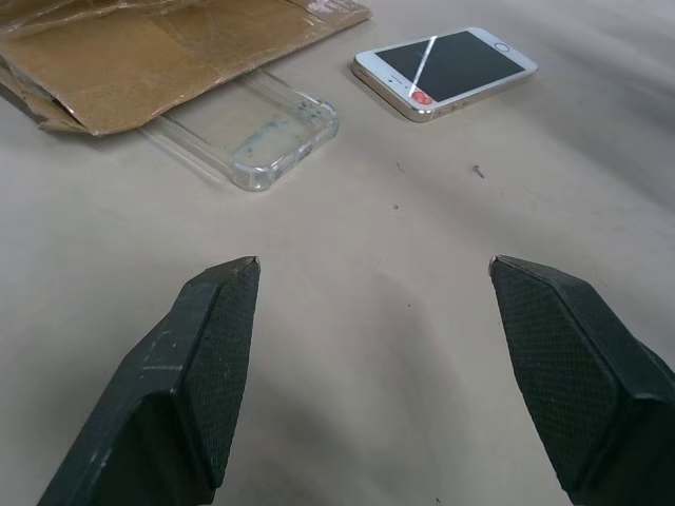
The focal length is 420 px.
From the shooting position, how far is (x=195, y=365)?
0.203 feet

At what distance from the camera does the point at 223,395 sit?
0.072 metres

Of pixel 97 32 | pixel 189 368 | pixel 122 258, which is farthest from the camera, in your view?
pixel 97 32

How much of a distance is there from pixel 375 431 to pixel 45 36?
20.2cm

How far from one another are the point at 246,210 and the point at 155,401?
99mm

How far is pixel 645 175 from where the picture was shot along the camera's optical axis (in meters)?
0.207

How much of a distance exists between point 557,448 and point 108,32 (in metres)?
0.226

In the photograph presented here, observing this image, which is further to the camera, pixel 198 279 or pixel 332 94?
pixel 332 94

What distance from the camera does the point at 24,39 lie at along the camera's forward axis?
0.167m

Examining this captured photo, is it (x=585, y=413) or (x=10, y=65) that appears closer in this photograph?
(x=585, y=413)

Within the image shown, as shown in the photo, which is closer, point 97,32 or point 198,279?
point 198,279

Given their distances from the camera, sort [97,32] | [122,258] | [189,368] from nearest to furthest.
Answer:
[189,368]
[122,258]
[97,32]

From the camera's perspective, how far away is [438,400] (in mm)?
114

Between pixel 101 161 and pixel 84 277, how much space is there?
0.178 ft

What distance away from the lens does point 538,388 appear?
0.079 m

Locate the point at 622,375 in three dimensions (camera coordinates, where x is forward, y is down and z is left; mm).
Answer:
(59, 17, -41)

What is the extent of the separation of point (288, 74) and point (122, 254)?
0.418 feet

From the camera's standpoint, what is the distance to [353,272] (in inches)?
5.45

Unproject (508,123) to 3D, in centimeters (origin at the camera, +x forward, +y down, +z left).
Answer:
(21.0, -6.7, -8.7)

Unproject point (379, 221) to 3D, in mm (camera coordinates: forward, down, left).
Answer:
(156, -12, -15)

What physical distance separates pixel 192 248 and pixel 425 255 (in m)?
0.079

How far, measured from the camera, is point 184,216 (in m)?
0.142

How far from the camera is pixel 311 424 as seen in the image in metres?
0.105
